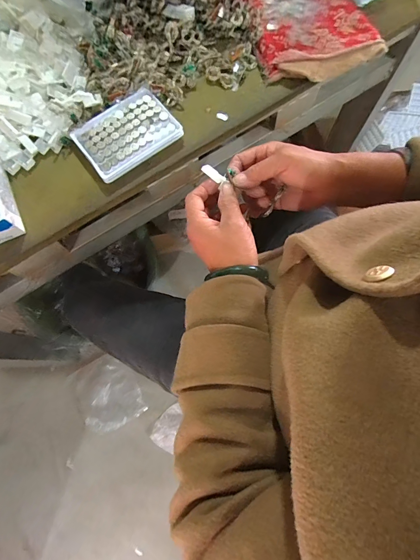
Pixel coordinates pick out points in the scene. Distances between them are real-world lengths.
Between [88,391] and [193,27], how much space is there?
95.9cm

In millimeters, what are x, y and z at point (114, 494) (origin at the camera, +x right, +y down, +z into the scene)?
(-293, 660, 938)

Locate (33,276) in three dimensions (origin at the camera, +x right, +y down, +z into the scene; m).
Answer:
(-0.293, -0.007, 0.506)

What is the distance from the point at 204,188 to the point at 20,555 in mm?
1250

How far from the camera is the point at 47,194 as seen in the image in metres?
0.42

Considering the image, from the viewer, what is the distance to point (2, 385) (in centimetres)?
104.7

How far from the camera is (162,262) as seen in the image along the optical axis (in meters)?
1.08

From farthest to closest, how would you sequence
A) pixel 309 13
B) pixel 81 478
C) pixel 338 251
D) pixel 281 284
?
pixel 81 478, pixel 309 13, pixel 281 284, pixel 338 251

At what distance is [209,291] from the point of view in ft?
1.01

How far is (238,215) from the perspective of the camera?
12.75 inches

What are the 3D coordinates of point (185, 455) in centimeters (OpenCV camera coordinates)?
(-2.1, 15.0, 26.0)

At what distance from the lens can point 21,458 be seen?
99.5 cm

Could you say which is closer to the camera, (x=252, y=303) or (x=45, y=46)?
(x=252, y=303)

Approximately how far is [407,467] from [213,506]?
0.505 feet

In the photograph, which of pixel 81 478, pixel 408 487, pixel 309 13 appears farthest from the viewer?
pixel 81 478

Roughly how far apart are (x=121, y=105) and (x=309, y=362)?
0.43 meters

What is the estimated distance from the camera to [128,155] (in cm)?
40.6

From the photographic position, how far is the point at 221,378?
0.27m

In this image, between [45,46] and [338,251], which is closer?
[338,251]

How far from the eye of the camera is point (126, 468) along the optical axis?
948 mm

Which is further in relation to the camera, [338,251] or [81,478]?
[81,478]

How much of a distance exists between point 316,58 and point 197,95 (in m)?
0.18

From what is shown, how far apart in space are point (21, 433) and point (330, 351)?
3.978 feet
